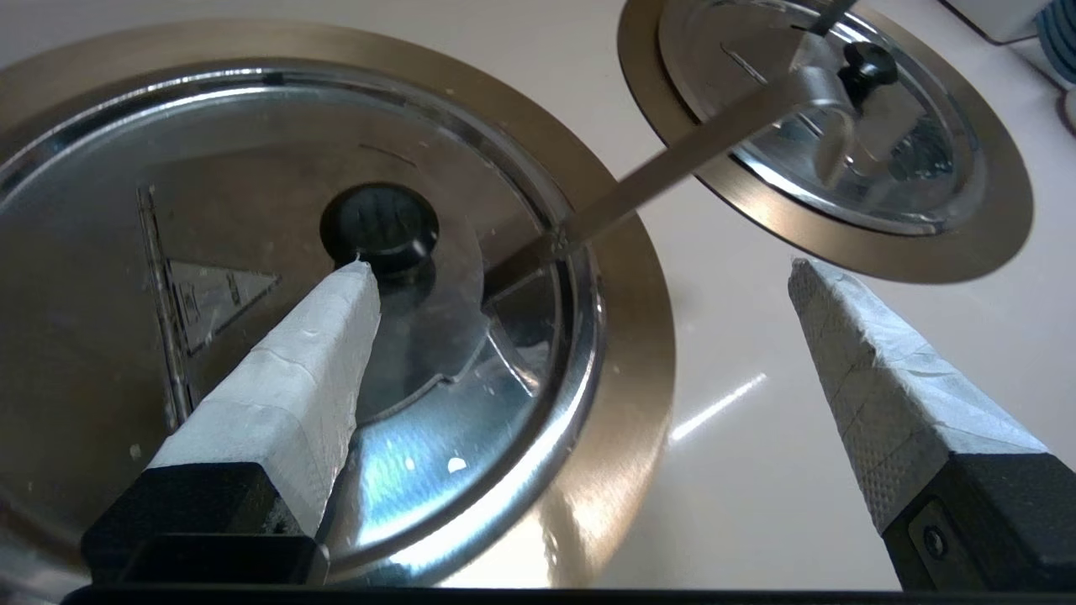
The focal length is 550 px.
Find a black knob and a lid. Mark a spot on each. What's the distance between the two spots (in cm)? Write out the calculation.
Black knob: at (379, 219), depth ≈ 20.8 cm
Lid: at (181, 177), depth ≈ 22.5 cm
Difference in the image plane ≈ 9.0 cm
Depth difference = 22.5 - 20.8 = 1.7 cm
Total distance = √(difference in the image plane² + depth difference²) = √(9.0² + 1.7²) = 9.2 cm
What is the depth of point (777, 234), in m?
0.30
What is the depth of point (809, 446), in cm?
24.0
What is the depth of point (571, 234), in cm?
19.8
